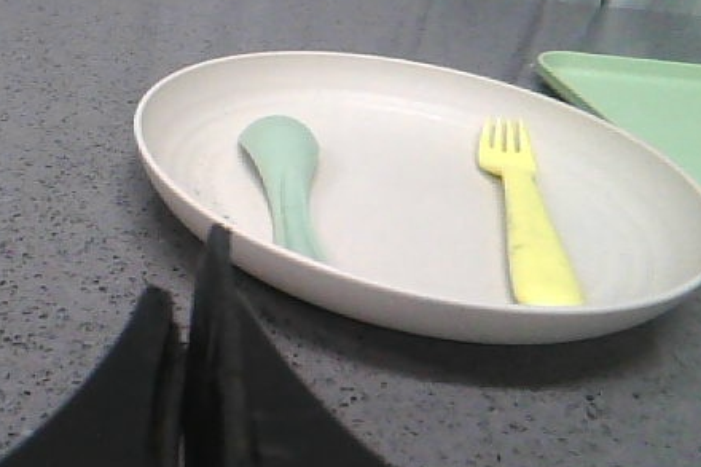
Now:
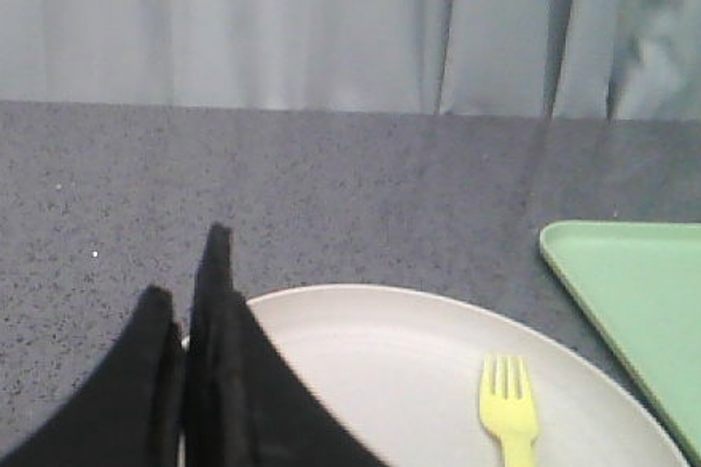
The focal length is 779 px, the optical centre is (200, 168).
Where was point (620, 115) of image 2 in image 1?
[614, 3]
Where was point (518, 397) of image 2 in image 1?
[517, 151]
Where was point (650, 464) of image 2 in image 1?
[655, 188]
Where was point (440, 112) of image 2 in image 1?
out of view
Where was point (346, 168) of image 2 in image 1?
[342, 15]
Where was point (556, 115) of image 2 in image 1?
out of view
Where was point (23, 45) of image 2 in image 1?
out of view
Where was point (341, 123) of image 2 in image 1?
out of view
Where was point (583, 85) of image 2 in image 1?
out of view
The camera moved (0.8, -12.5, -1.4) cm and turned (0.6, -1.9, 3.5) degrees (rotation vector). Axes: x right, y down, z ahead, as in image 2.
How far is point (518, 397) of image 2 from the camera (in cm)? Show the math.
Same point in image 1: (517, 151)
Lens distortion: small
With the camera's turn undone = (517, 151) rotated by (-0.6, 1.9, -3.5) degrees = (546, 139)
Shift in y = 139 - 397 = -258 px
Pixels from centre = 139 - 168 = -29 px
Depth = (focal length * move down - pixels from centre * move ahead) / shift = (779 * (-12.5) - (-29) * (-1.4)) / (-258) = (-9737.5 - 40.6) / (-258) = -9778.1 / (-258) = 37.9 cm
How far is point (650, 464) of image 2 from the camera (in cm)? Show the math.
Same point in image 1: (655, 188)
Lens distortion: small
With the camera's turn undone = (655, 188) rotated by (-0.6, 1.9, -3.5) degrees = (691, 167)
Shift in y = 167 - 464 = -297 px
Pixels from centre = 167 - 168 = -1 px
Depth = (focal length * move down - pixels from centre * move ahead) / shift = (779 * (-12.5) - (-1) * (-1.4)) / (-297) = (-9737.5 - 1.4) / (-297) = -9738.9 / (-297) = 32.8 cm
